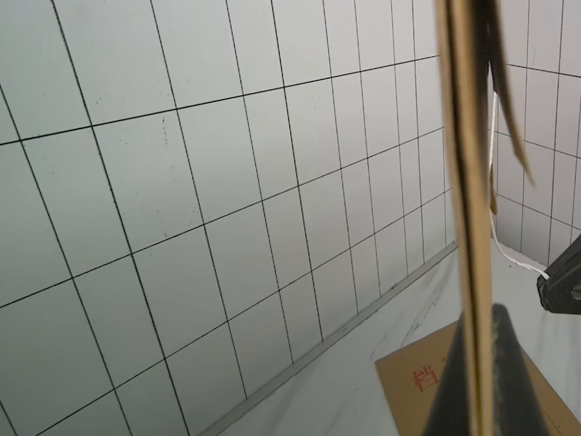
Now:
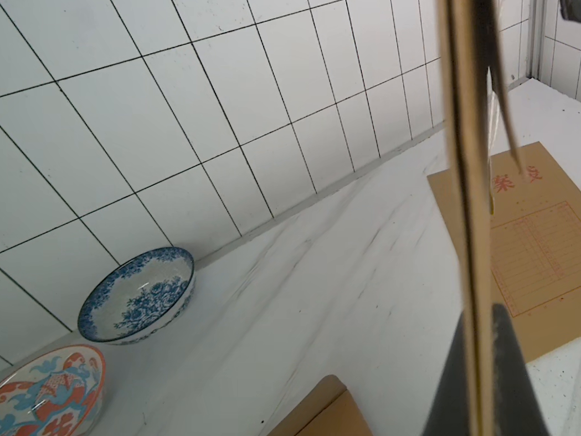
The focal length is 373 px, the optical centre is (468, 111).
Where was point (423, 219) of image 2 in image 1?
[372, 420]
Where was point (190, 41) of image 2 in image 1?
[131, 253]
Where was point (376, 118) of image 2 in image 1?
[320, 298]
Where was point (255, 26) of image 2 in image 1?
[203, 227]
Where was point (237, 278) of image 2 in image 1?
out of view
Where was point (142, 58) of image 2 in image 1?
[72, 279]
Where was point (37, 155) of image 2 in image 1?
out of view
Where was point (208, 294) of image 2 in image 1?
out of view
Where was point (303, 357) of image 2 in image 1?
out of view
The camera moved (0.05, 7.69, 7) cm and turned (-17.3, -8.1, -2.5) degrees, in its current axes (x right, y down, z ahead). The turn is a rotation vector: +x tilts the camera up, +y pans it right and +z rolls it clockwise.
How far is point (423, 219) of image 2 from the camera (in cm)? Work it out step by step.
Match in image 1: (372, 420)
Lens distortion: small, but non-square pixels can throw off triangulation
Depth by eye ~ 60.2 cm
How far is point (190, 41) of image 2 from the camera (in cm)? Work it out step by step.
Match in image 1: (131, 253)
Lens distortion: small, but non-square pixels can throw off triangulation
Depth by eye ~ 46.7 cm
